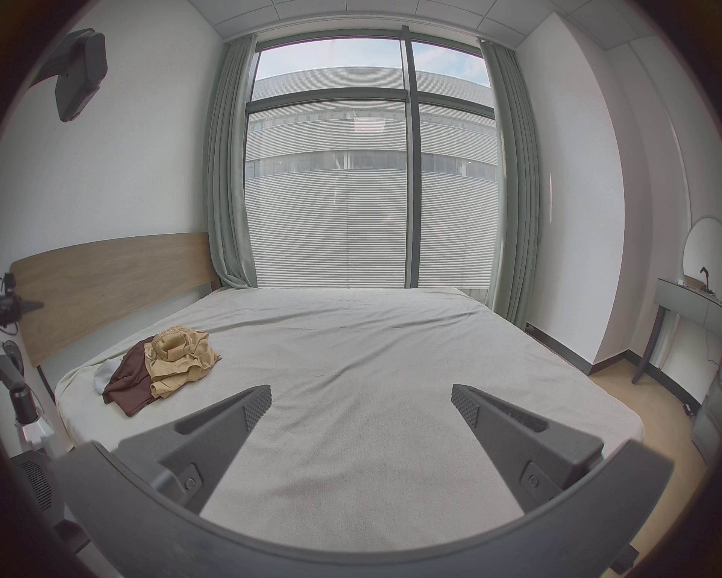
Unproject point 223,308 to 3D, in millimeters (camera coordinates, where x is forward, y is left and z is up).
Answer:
(1023, 826, -112)

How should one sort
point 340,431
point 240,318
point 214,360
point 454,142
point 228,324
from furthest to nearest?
point 454,142, point 240,318, point 228,324, point 214,360, point 340,431

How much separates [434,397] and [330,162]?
5.448 ft

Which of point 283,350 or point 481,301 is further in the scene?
point 481,301

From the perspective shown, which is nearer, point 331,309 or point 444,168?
point 331,309

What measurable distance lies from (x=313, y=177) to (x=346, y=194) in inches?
12.18

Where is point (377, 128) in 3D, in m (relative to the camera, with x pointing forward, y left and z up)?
(1.318, -0.140, 1.314)

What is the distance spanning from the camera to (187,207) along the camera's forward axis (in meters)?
1.087

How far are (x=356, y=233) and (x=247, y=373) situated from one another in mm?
1276

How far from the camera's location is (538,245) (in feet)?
4.193

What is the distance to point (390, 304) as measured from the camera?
111.1 centimetres

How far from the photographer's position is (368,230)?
1.529m

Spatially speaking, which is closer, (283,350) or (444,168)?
(283,350)

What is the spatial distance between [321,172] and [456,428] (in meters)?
1.712

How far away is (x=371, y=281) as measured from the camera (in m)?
1.624

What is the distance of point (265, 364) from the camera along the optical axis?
0.567 m

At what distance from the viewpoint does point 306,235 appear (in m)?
1.528

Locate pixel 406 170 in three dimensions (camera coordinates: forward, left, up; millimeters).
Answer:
(1406, -373, 961)

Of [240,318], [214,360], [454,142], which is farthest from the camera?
[454,142]

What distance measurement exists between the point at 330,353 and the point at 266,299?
2.522ft

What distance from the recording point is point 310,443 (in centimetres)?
32.2

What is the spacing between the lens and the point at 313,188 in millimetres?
1440

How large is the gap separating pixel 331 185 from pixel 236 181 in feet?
2.444
